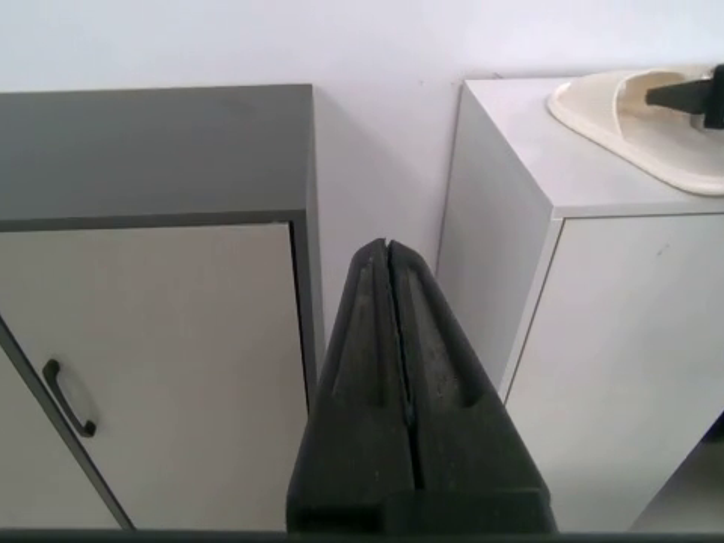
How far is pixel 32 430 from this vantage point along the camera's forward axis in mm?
481

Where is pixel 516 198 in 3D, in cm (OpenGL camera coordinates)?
(12.3, 5.9, -41.2)

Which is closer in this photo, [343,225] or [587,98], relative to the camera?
[587,98]

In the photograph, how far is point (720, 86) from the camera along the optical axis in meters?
0.349

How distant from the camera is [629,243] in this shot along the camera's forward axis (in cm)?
36.5

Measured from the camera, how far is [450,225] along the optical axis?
2.087 ft

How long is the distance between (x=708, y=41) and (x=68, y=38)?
2.175 ft

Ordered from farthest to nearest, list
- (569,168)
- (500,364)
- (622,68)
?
1. (622,68)
2. (500,364)
3. (569,168)

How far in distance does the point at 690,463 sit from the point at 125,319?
917 mm

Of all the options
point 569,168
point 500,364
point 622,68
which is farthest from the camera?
point 622,68

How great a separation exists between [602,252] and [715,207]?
0.247ft

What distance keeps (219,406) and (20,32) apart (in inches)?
16.48

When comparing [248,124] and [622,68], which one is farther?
[622,68]

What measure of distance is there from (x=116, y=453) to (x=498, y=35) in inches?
22.98

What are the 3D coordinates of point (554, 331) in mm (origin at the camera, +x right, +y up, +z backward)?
(156, -49, -419)

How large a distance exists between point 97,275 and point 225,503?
355mm

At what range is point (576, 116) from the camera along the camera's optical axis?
44.8cm

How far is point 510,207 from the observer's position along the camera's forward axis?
1.393 feet

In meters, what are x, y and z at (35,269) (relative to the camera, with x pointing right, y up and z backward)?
(-0.234, 0.002, -0.355)

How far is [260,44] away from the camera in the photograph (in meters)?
0.519

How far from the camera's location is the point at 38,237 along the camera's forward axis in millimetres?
338

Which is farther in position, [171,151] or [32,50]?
[32,50]

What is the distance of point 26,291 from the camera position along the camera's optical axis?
36.8 centimetres
